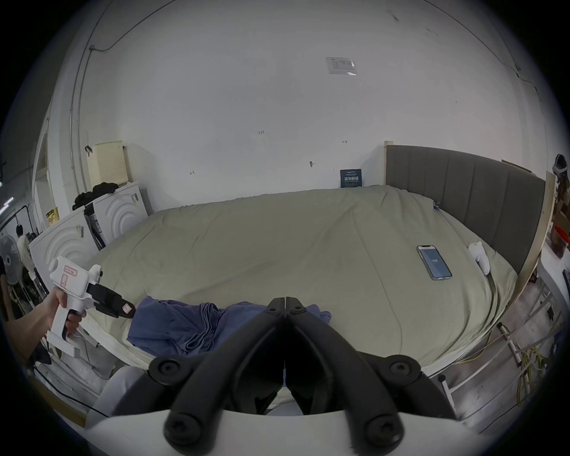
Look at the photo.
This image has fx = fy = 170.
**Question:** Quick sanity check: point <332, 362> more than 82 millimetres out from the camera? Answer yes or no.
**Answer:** no

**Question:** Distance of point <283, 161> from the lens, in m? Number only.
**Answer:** 1.212

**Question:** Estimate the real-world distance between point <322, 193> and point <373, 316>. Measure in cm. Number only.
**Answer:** 87.4

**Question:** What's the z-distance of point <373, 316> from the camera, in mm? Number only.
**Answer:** 277

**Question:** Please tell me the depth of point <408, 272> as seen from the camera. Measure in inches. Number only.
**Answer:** 13.9

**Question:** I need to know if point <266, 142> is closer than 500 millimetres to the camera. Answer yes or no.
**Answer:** no

